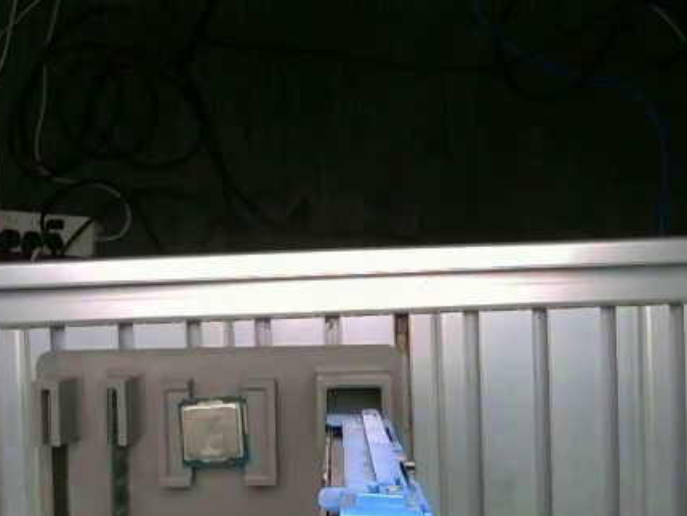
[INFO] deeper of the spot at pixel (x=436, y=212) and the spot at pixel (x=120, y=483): The spot at pixel (x=436, y=212).
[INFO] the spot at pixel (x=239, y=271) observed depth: 36.2 centimetres.
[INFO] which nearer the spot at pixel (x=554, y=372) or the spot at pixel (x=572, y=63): The spot at pixel (x=554, y=372).
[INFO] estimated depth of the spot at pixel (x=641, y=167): 122.1 centimetres.
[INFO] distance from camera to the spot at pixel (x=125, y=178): 119.2 centimetres.
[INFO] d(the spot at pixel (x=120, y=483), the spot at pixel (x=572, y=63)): 116.0 centimetres.
